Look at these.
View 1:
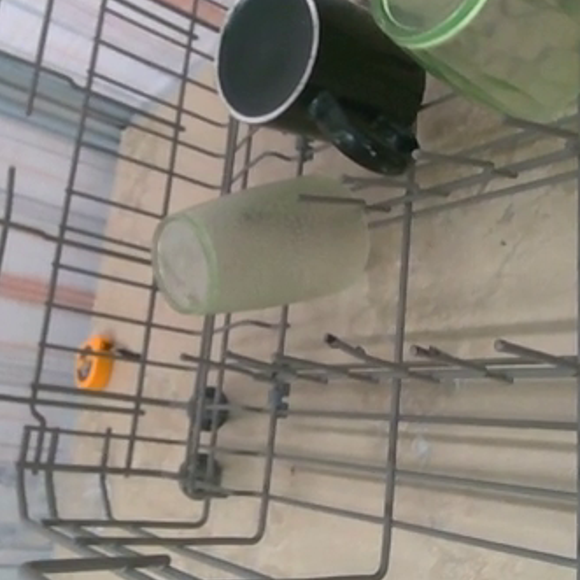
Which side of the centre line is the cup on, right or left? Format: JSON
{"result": "right"}
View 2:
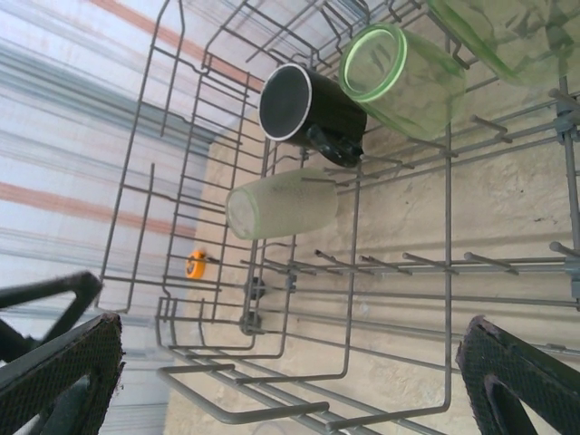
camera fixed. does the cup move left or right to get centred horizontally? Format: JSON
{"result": "left"}
